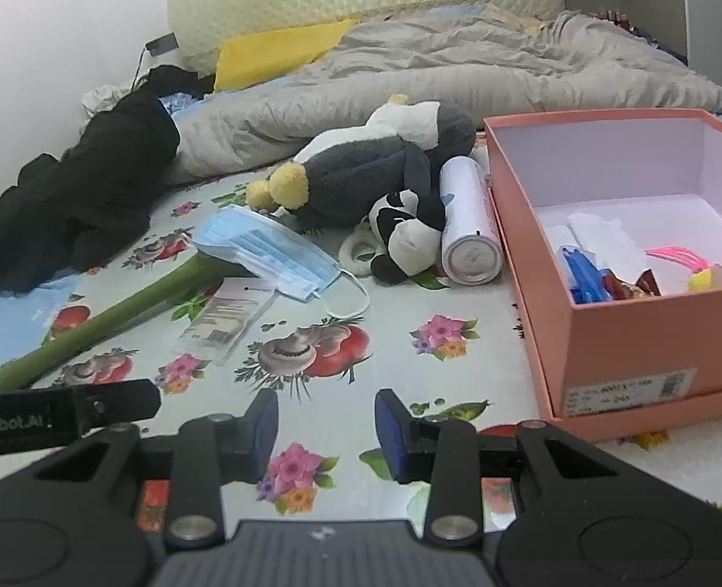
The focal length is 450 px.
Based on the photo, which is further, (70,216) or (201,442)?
(70,216)

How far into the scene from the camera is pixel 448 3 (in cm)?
163.1

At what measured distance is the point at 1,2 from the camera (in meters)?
1.062

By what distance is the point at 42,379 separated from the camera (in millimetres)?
432

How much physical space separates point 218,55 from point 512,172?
195.2cm

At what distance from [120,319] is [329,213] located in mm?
281

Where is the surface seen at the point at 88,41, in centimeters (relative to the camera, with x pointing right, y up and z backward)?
(-131.5, 125.4, -163.2)

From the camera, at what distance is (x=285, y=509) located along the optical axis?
10.77 inches

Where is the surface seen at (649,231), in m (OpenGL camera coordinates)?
(0.329, 0.069, -0.427)

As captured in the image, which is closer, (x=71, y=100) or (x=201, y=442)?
(x=201, y=442)

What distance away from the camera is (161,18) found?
5.733 ft

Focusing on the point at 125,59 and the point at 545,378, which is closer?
the point at 545,378

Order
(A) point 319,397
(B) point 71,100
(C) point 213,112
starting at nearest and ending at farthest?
(A) point 319,397 → (C) point 213,112 → (B) point 71,100

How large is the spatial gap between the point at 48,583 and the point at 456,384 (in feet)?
1.054

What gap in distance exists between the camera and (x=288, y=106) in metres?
0.762

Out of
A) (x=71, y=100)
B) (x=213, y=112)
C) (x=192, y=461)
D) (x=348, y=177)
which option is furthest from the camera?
(x=71, y=100)

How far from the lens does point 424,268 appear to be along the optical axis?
0.448 metres

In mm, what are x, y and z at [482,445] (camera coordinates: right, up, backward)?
(26, -32, -90)

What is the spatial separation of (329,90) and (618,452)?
29.56 inches

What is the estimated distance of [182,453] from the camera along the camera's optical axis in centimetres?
7.6

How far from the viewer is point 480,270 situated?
41.9cm

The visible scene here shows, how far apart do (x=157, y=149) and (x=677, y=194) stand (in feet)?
2.779
